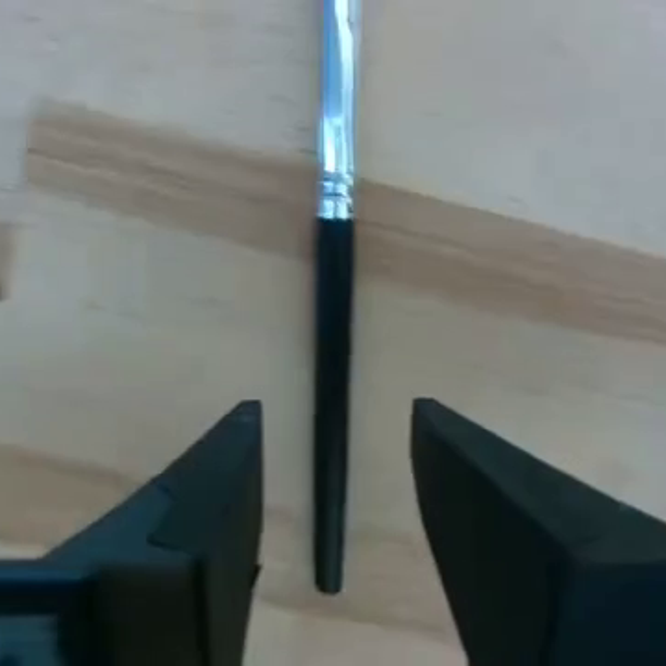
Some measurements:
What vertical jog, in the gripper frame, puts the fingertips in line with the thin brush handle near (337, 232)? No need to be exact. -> Up 31 mm.
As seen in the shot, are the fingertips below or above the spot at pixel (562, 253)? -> Below.
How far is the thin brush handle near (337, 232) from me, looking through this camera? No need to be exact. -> Roughly 119 mm.
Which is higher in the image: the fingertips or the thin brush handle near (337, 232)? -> The thin brush handle near (337, 232).
